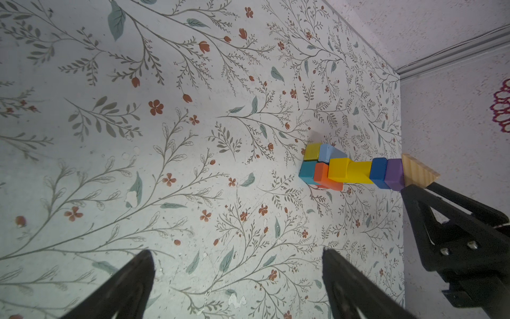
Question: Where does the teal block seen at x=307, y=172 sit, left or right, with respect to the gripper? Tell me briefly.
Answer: Right!

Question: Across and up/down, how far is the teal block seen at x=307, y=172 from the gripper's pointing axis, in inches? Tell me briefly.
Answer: Move 4.7 in right and 2.8 in down.

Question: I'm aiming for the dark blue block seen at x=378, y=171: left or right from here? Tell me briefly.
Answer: It's right for the dark blue block seen at x=378, y=171.

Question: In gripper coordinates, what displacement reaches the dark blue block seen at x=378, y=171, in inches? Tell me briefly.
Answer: Go 7.2 in right, 1.2 in down and 5.4 in forward.

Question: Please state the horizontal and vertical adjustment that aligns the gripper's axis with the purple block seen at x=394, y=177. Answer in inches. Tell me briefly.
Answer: Move 7.6 in right and 1.2 in down.

